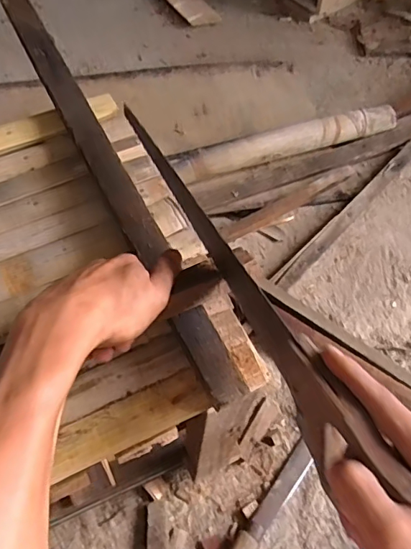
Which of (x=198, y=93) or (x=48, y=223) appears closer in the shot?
(x=48, y=223)

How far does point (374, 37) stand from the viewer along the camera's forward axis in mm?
1285

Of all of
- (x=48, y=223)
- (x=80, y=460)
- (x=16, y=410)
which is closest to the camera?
(x=16, y=410)

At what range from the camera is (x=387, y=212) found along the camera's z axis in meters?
1.011

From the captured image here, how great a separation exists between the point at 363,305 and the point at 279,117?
0.501 meters

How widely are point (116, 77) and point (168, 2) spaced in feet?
1.117

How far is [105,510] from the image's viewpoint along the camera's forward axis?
730 millimetres

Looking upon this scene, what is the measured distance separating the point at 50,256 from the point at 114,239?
60mm

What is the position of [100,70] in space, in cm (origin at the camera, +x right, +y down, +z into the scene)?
(-25.5, -49.3, 122.6)

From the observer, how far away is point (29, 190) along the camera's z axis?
0.495 m

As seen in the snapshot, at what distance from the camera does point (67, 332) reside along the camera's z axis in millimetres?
293

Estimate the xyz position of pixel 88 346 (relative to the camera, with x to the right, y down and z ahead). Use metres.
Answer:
(-0.072, 0.045, 0.301)

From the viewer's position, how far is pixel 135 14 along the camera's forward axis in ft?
4.482

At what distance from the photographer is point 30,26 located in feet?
1.914

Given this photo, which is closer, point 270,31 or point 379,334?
point 379,334

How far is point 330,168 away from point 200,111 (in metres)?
0.318

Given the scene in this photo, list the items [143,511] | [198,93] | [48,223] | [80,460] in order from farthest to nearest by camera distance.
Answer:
[198,93] → [143,511] → [48,223] → [80,460]

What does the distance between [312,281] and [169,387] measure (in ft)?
1.902

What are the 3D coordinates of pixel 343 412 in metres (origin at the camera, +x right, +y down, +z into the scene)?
(0.081, 0.081, 0.280)

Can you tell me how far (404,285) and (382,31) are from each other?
2.447 feet

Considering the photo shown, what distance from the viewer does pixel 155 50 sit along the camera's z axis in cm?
128.0

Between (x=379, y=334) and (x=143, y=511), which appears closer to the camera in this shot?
(x=143, y=511)

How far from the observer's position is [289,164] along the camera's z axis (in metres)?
1.035
